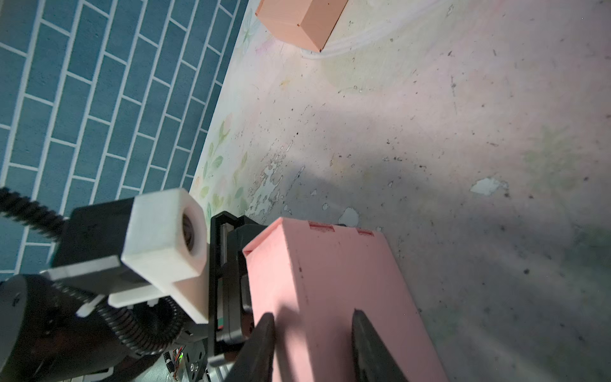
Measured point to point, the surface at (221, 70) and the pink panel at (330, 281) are 25.5 inches apart.
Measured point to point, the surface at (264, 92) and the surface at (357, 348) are 14.8 inches apart.
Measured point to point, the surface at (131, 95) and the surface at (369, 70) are 21.3 inches apart.
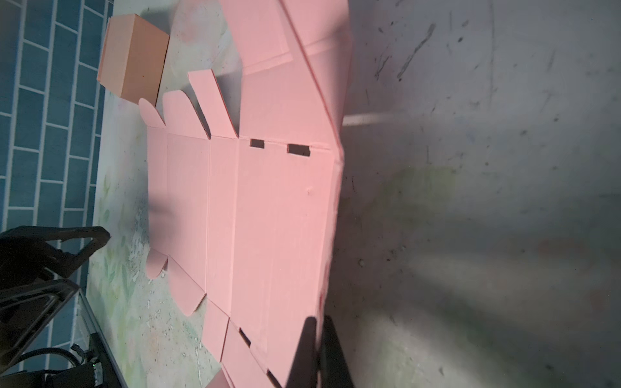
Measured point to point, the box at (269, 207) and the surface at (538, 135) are 5.4 inches apart.
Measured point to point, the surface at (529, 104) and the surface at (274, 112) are 5.0 inches apart.
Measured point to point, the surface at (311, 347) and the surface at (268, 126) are 4.7 inches apart.
